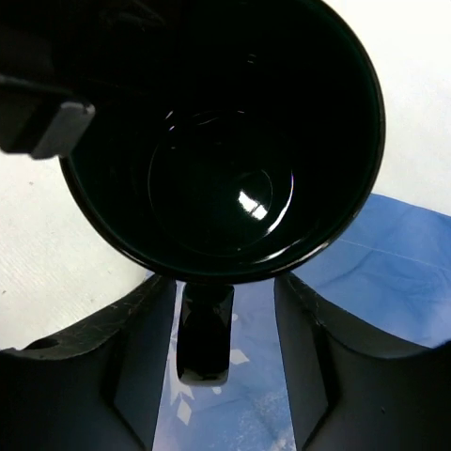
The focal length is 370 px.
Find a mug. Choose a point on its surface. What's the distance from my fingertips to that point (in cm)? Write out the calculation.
Where the fingertips would meet: pixel (223, 276), depth ≈ 14.9 cm
Mug: pixel (219, 178), depth ≈ 16.9 cm
Ahead = object depth - fingertip depth = 16.9 - 14.9 = 2.0 cm
Right of the fingertips ≈ -0.2 cm
Down from the fingertips ≈ -4.2 cm
Total distance = sqrt(ahead^2 + right^2 + down^2) = sqrt(2.0^2 + (-0.2)^2 + (-4.2)^2) = 4.7 cm
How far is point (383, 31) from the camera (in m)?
0.36
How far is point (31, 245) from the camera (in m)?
0.30
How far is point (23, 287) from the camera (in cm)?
29.9
